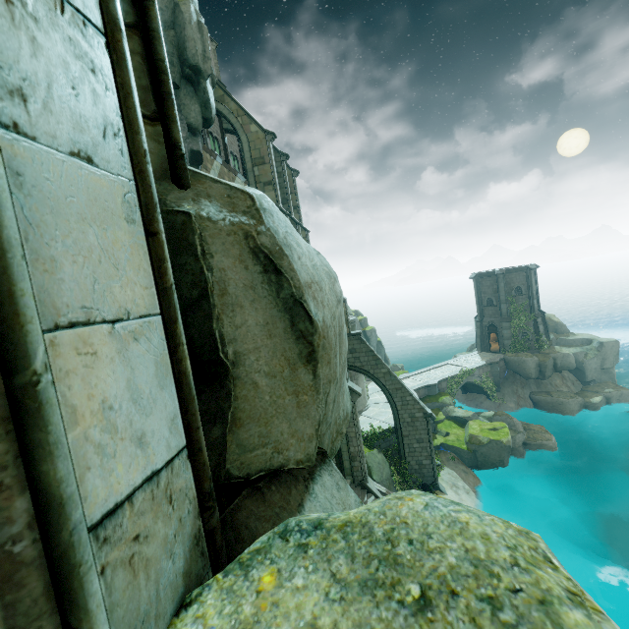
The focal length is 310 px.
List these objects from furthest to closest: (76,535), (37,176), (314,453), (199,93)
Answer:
1. (199,93)
2. (314,453)
3. (37,176)
4. (76,535)

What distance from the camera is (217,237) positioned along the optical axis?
175 centimetres

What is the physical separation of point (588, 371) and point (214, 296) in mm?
45228

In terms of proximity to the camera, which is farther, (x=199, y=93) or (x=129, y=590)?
(x=199, y=93)

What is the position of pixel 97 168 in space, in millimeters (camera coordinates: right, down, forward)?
(-646, -435, 938)

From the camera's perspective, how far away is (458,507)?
1.14 m

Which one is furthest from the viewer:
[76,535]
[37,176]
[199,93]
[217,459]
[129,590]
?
[199,93]

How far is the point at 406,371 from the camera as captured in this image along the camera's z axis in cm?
3634

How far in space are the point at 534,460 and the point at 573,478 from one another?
293cm

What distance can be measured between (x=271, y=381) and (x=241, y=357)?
0.23 m

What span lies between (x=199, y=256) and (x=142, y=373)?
82 centimetres

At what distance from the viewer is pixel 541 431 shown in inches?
1059

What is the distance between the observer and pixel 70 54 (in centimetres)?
90

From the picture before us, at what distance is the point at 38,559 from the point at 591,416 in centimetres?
4242

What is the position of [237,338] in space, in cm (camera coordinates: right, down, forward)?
(-41, 13, 166)

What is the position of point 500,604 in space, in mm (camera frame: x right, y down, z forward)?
(491, 766, 829)

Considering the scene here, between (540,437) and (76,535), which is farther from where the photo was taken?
(540,437)

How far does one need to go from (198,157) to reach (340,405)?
21786 mm

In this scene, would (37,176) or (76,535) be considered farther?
(37,176)

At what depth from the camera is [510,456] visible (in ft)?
84.4

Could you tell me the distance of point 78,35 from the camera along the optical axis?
3.07 feet

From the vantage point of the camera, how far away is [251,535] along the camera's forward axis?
1.37 metres

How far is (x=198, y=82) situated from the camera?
18.8 m
